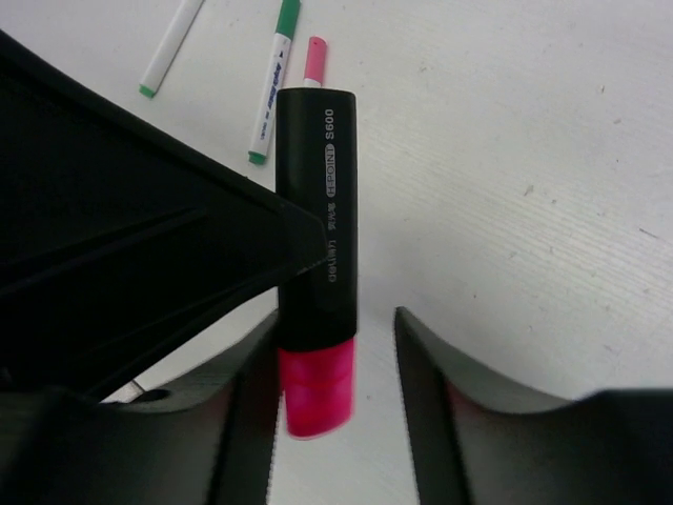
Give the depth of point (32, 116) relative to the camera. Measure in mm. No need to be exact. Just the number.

67

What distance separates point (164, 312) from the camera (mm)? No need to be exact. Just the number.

86

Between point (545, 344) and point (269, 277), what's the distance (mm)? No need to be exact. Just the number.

186

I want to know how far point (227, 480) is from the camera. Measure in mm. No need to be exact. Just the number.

78

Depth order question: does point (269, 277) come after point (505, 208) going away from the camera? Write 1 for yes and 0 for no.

0

